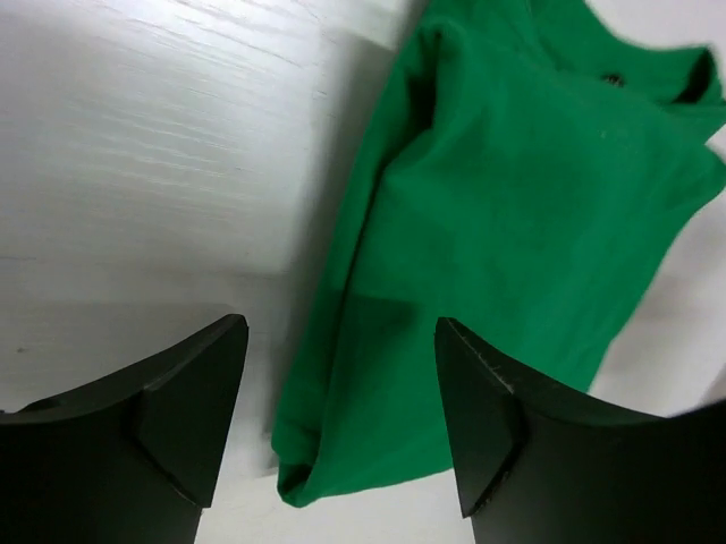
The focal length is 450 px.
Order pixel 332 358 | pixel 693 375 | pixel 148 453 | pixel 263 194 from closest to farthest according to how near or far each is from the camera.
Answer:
pixel 148 453
pixel 263 194
pixel 332 358
pixel 693 375

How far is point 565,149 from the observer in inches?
6.34

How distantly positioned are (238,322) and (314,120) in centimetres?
6.7

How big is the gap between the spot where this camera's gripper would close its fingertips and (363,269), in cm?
2.1

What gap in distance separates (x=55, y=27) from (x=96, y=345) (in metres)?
0.085

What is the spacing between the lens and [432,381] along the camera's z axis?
0.182m

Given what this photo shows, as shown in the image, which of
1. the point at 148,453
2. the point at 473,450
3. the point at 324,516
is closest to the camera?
the point at 148,453

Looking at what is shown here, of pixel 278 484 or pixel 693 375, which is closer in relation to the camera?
pixel 278 484

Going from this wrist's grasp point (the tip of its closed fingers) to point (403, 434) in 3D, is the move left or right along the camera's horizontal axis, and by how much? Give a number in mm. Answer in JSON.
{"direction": "right", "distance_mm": 26}

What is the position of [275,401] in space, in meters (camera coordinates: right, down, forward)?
(-0.033, 0.052, 0.183)

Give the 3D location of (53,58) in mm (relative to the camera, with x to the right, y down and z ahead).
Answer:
(-67, -48, 98)

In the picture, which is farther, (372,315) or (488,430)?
(372,315)

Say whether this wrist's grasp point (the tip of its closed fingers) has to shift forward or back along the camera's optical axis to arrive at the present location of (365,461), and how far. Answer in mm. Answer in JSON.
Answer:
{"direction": "forward", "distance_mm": 33}

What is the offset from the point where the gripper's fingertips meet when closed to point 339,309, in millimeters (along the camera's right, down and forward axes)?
(0, -5, 13)

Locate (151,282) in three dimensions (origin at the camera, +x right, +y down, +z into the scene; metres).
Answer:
(-0.061, 0.002, 0.133)

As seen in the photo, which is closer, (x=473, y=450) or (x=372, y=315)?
(x=473, y=450)

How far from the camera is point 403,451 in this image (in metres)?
0.192

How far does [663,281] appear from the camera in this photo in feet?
1.078

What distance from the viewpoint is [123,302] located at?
0.132 metres

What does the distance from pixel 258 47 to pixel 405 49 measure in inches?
1.69

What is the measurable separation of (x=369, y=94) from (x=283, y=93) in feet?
0.096

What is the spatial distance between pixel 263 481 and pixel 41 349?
4.61 inches

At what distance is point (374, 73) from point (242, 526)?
0.207 meters

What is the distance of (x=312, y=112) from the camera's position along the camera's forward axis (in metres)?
0.134

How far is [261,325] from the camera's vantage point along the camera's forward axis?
0.161m

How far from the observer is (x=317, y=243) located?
0.157 meters

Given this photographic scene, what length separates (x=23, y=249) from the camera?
0.368 feet
